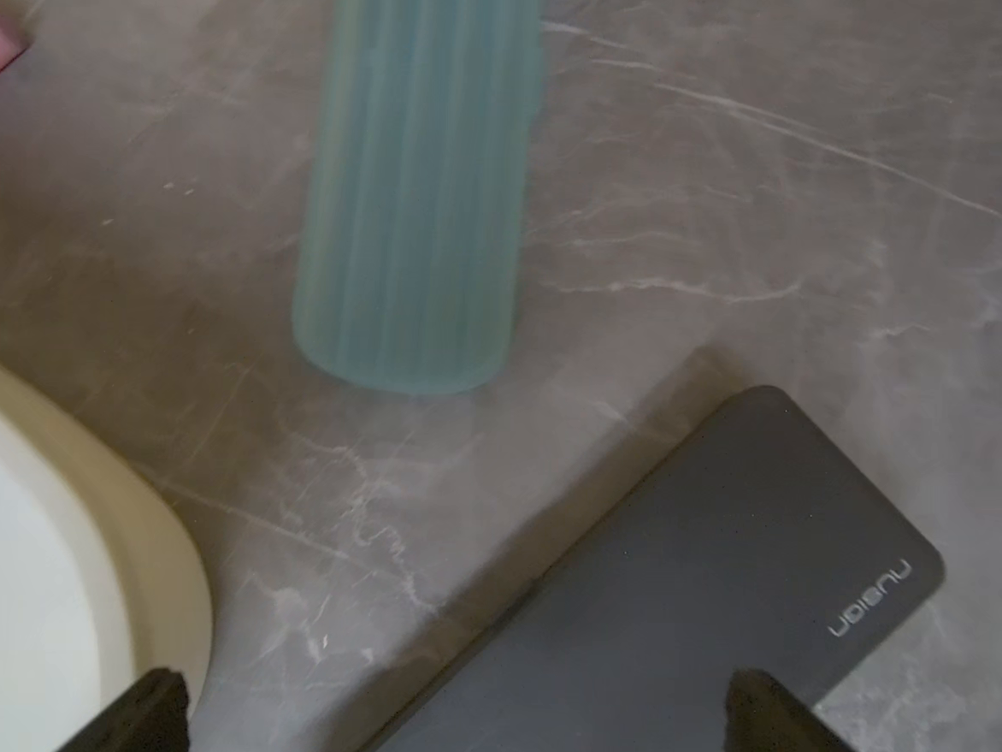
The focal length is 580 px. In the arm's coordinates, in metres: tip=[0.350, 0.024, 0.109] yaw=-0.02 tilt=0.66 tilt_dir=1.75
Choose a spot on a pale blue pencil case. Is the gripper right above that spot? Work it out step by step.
Pale blue pencil case: at (403, 303)
Going straight down, the gripper lands at: (493, 590)
Offset right in the picture ≈ -0.032 m
Offset up in the picture ≈ 0.093 m
Picture right, in the arm's axes = (cos(yaw), sin(yaw)) = (cos(-0.02), sin(-0.02)) = (1.000, -0.020)
Picture up, in the arm's axes = (-sin(yaw), cos(yaw)) = (0.020, 1.000)
Move = offset right × picture right + offset up × picture up = -0.032 × (1.000, -0.020) + 0.093 × (0.020, 1.000) = (-0.030, 0.094) m
Target = tip + move = (0.350, 0.024) + (-0.030, 0.094) = (0.320, 0.118) m
Distance to move = √((-0.030)² + 0.094²) = 0.099 m
Lined up (within 0.02 m)? 0.099 ≥ 0.02, so no
